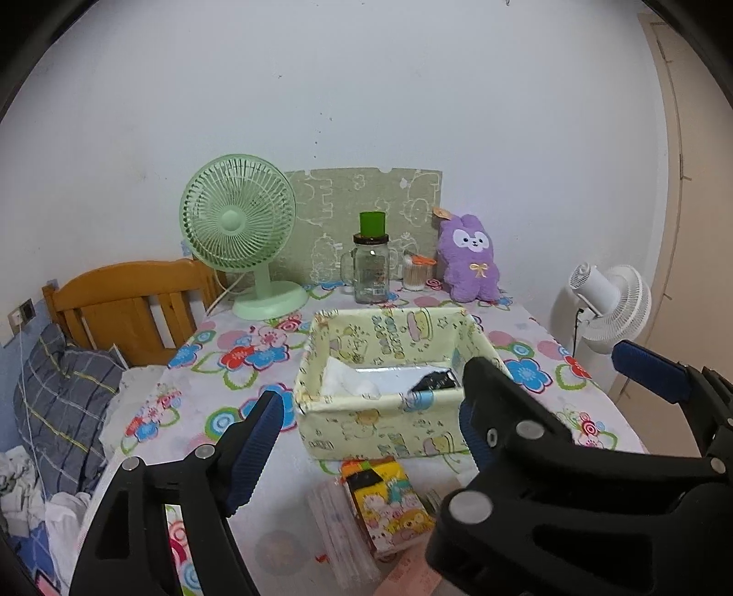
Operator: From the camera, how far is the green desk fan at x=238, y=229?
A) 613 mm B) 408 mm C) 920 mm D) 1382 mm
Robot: B)
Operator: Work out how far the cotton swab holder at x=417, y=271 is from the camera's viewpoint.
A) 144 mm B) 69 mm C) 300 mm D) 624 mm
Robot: D)
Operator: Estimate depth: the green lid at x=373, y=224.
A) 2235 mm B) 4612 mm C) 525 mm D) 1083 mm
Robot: C)
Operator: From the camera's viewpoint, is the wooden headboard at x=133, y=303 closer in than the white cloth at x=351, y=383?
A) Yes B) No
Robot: B)
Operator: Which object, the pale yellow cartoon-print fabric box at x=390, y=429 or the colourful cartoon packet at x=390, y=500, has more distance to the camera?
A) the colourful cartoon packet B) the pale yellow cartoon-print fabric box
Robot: B)
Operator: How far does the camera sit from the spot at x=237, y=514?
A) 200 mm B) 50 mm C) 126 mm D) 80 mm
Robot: A)
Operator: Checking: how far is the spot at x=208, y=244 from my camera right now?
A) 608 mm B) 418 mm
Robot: B)
